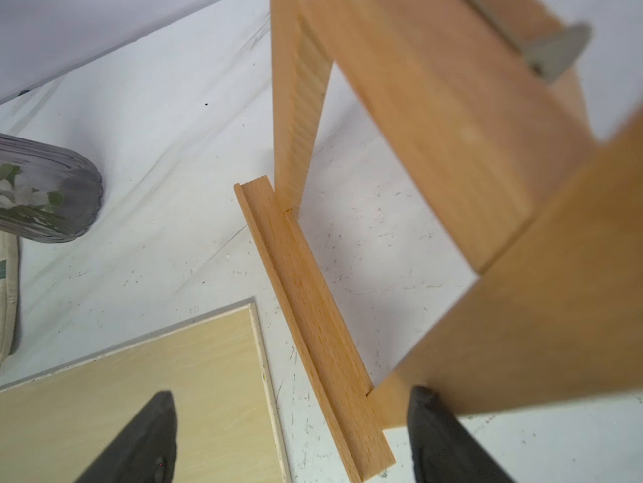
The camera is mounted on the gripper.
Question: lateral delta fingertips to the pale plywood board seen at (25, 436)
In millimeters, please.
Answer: Left: 288mm

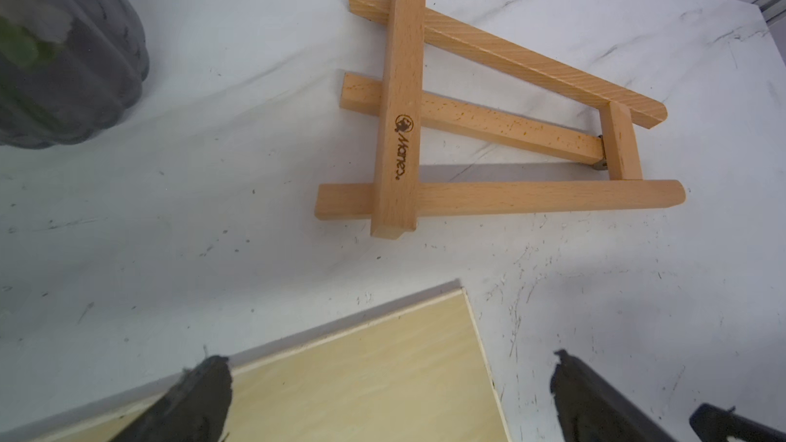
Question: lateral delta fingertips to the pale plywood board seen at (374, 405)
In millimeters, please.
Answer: Left: 14mm

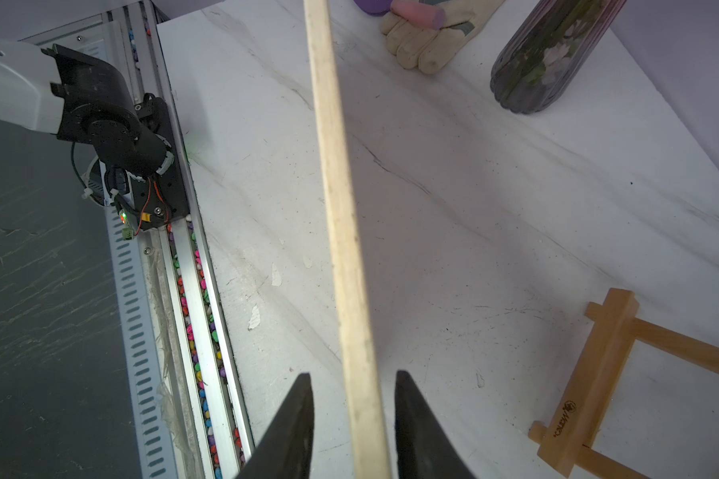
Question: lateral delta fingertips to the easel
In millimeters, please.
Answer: Right: 212mm

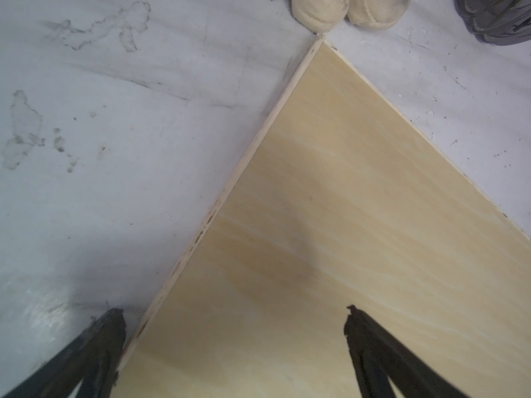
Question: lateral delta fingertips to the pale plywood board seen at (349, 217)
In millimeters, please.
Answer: Right: 63mm

